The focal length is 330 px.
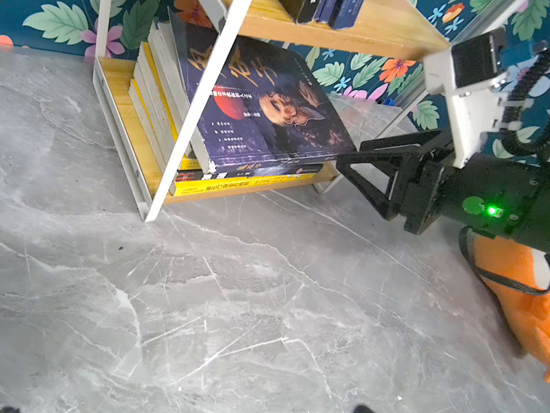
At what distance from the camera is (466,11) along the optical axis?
2.594 ft

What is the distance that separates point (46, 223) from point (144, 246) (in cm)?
9.5

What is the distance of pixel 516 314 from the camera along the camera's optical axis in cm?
57.3

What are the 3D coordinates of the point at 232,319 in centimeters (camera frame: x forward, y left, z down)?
(32.5, 4.3, 10.7)

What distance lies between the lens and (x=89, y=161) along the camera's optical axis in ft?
1.082

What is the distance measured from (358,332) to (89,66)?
1.508 feet

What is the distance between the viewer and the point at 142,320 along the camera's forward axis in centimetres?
27.1

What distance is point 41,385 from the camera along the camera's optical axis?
0.201 metres

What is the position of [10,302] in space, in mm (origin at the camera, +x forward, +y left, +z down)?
(215, 209, 70)

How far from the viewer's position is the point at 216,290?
13.09 inches

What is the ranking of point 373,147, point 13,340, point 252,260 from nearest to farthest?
1. point 13,340
2. point 252,260
3. point 373,147

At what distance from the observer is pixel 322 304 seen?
0.403 m

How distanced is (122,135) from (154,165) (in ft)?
0.168

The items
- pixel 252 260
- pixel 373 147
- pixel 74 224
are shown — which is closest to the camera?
pixel 74 224

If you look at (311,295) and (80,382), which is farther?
(311,295)

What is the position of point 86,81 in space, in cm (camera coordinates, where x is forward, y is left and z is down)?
(39.0, 24.0, -15.1)

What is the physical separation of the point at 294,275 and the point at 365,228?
17.6 cm

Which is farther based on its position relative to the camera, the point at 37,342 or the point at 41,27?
the point at 41,27

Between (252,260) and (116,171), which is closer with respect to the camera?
(116,171)

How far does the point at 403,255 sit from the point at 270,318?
278 millimetres

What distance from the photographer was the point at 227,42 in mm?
202

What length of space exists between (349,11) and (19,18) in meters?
0.387

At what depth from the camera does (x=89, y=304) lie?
0.251 meters
